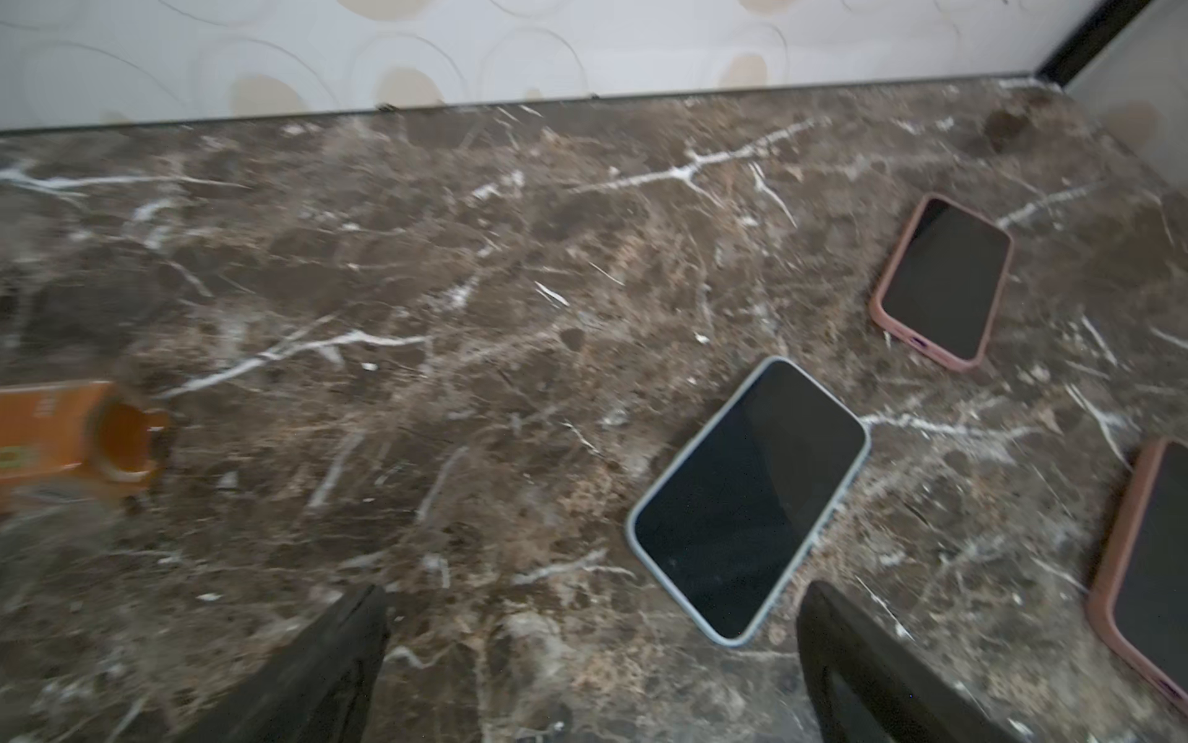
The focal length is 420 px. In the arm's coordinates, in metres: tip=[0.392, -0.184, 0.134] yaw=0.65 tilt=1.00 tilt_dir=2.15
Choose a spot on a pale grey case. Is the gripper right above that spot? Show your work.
Pale grey case: pixel (750, 499)
Spot straight below the gripper: (556, 625)
Gap right in the picture: about 0.103 m
Gap up in the picture: about 0.054 m
Picture right, in the arm's axes = (cos(yaw), sin(yaw)) = (cos(0.65), sin(0.65)) = (0.796, 0.605)
Picture up, in the arm's axes = (-sin(yaw), cos(yaw)) = (-0.605, 0.796)
Move = gap right * picture right + gap up * picture up = 0.103 * (0.796, 0.605) + 0.054 * (-0.605, 0.796) = (0.049, 0.105) m
Goal = tip + move = (0.392, -0.184) + (0.049, 0.105) = (0.441, -0.079) m
Length of the move = sqrt(0.049^2 + 0.105^2) = 0.116 m
Lined up (within 0.02 m)? 0.116 >= 0.02, so no
